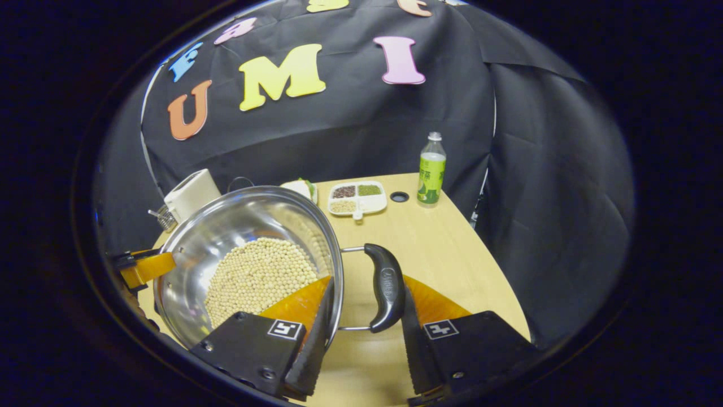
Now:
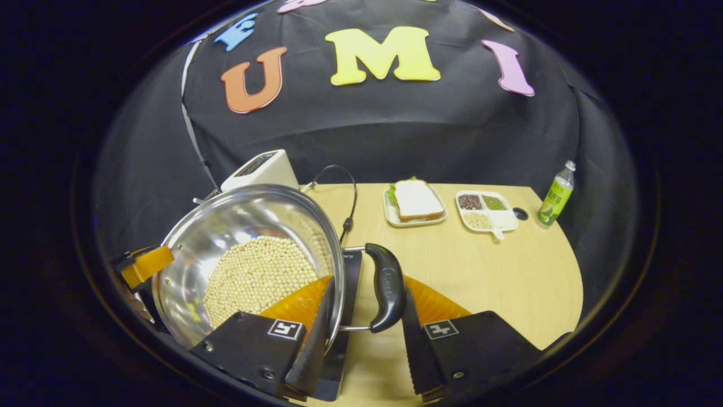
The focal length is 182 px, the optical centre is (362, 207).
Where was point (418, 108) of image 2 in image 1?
[306, 119]
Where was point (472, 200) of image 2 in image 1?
[347, 191]
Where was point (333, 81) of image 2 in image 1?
[241, 108]
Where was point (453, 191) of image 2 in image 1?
[333, 185]
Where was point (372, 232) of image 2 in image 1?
hidden
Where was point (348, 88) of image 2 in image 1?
[253, 111]
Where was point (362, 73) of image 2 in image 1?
[262, 97]
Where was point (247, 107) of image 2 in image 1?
[184, 135]
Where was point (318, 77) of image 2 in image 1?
[232, 105]
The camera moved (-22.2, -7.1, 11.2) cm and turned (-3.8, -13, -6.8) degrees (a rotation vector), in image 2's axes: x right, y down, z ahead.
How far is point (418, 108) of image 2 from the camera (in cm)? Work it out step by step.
In image 1: (306, 119)
Lens distortion: too large to triangulate
Estimated depth ~ 51.8 cm
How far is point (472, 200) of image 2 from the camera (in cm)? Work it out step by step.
In image 1: (347, 191)
Lens distortion: too large to triangulate
Estimated depth ~ 43.9 cm
